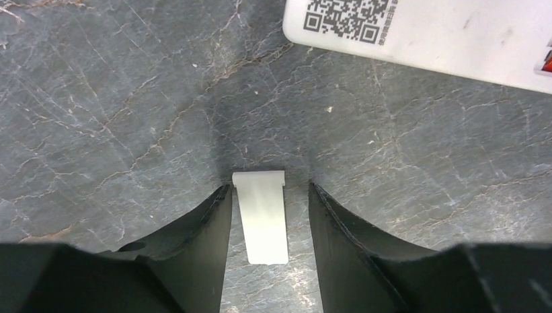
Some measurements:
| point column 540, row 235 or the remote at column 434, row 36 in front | remote at column 434, row 36 |
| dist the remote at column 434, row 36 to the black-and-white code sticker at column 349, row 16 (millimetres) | 29 |
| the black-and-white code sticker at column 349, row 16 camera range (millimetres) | 97 |
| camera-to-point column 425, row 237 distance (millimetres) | 162 |
